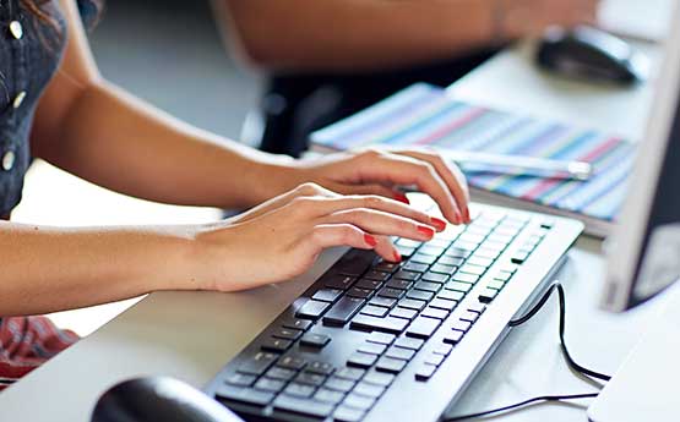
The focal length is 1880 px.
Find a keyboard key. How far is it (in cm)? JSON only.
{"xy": [303, 406], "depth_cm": 102.4}
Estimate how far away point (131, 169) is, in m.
1.42
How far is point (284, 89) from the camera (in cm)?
197.8
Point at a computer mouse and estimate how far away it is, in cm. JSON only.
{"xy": [591, 55], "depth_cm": 172.0}
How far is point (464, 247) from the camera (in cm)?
123.1
